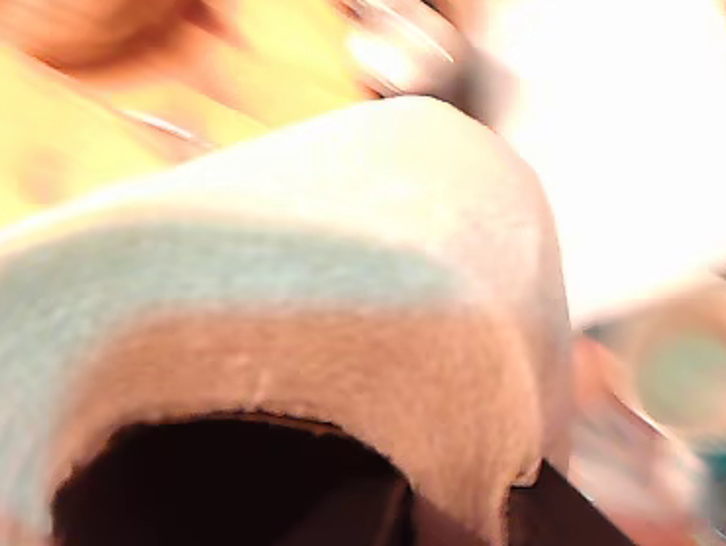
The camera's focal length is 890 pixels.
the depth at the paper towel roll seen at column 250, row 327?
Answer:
The camera is 111 millimetres from the paper towel roll seen at column 250, row 327.
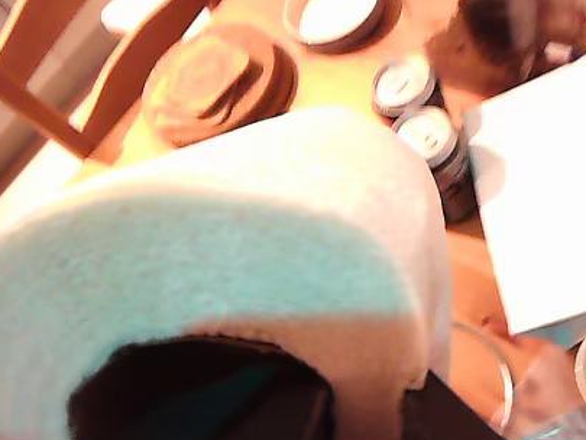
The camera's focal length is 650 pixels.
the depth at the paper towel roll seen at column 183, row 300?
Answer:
The camera is 110 millimetres from the paper towel roll seen at column 183, row 300.
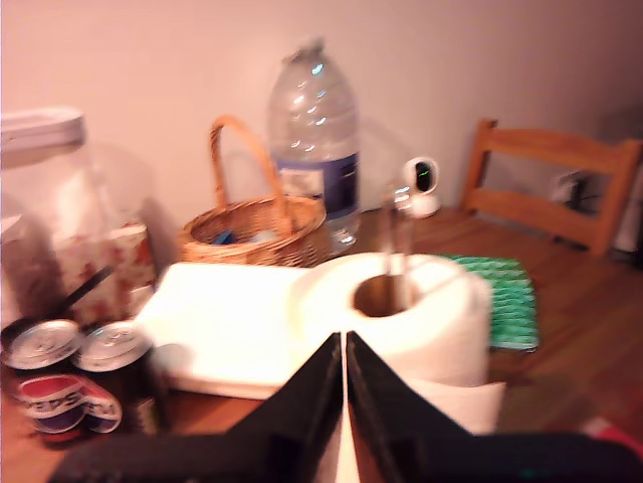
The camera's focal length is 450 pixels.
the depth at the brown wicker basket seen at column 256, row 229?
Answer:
The camera is 741 millimetres from the brown wicker basket seen at column 256, row 229.
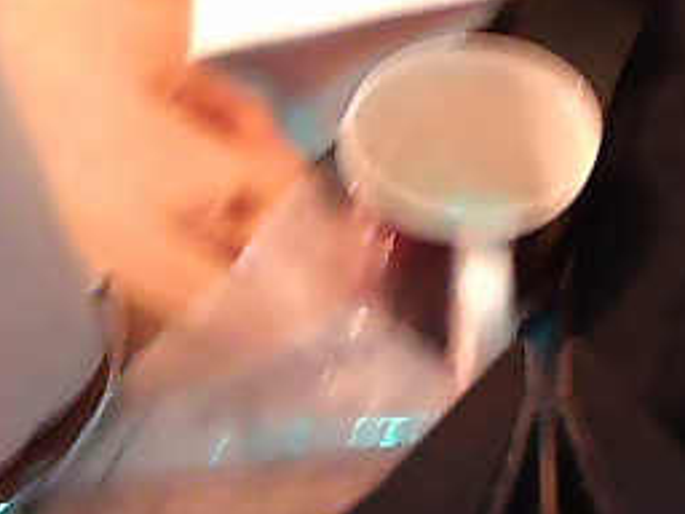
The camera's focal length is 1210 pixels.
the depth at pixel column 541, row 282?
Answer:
The camera is 391 millimetres from pixel column 541, row 282.
